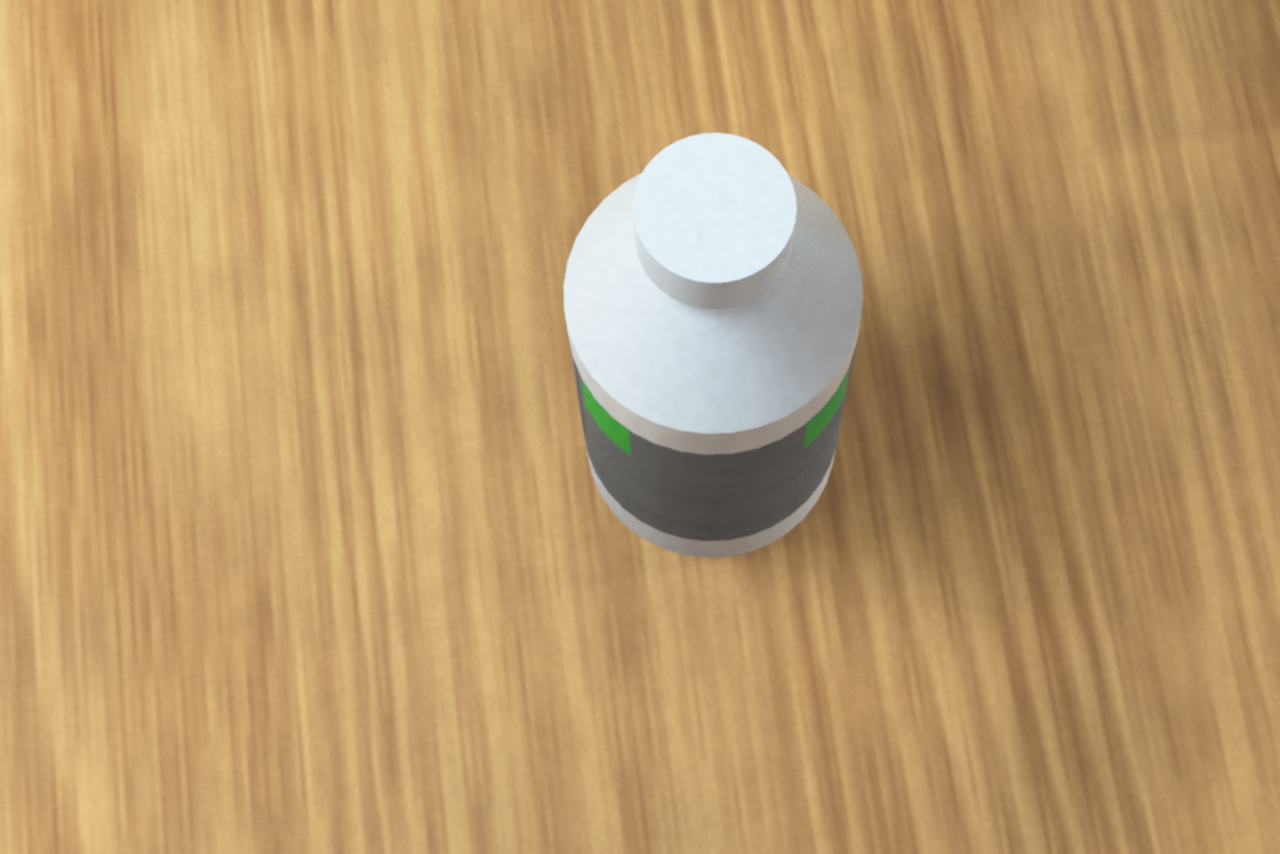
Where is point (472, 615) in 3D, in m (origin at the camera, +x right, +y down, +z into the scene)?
(-0.040, 0.045, 0.510)

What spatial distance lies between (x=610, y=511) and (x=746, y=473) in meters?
0.073

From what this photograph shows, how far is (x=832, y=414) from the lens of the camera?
454 millimetres

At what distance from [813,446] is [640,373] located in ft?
0.186

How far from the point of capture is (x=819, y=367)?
423 mm

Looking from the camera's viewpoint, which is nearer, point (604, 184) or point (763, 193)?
point (763, 193)

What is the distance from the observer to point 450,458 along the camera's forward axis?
1.714 feet

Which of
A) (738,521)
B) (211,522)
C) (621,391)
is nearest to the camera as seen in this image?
(621,391)

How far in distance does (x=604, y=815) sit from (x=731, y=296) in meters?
0.151

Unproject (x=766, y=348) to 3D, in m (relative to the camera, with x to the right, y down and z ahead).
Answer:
(0.024, -0.015, 0.414)

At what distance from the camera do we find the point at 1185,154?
1.782 feet

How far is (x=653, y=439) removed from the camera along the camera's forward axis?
0.436 m

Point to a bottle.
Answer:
(712,346)

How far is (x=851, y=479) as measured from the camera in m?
0.518

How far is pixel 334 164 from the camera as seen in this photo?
54.8 centimetres

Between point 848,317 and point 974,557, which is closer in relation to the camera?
point 848,317

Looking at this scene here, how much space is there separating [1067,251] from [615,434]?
0.148 meters

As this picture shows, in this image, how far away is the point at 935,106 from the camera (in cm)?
54.9
